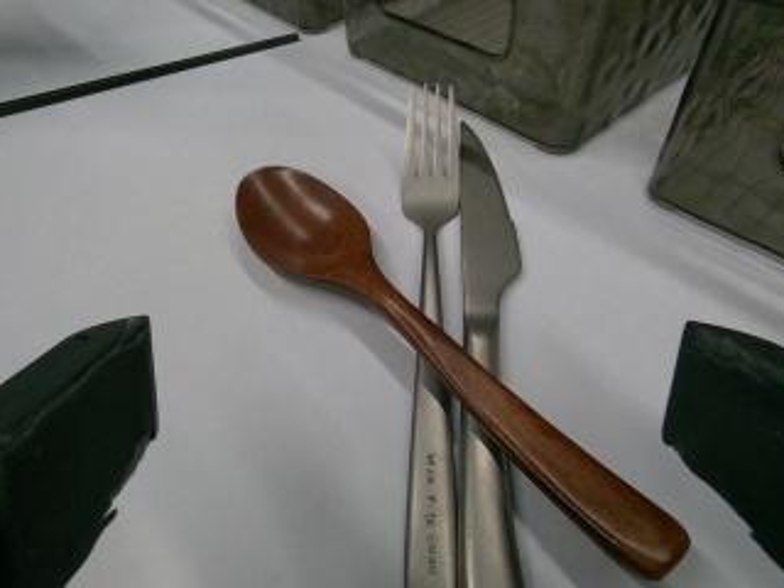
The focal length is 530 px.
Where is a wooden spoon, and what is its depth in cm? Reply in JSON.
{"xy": [302, 226], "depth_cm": 18.7}
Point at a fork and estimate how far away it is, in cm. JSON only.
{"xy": [432, 131], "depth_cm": 24.4}
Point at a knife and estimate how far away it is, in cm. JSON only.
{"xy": [491, 483], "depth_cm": 13.5}
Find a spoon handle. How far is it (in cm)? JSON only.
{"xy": [623, 520], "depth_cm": 11.5}
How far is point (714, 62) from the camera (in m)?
0.164
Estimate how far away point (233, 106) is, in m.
0.278
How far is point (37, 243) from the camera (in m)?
0.224
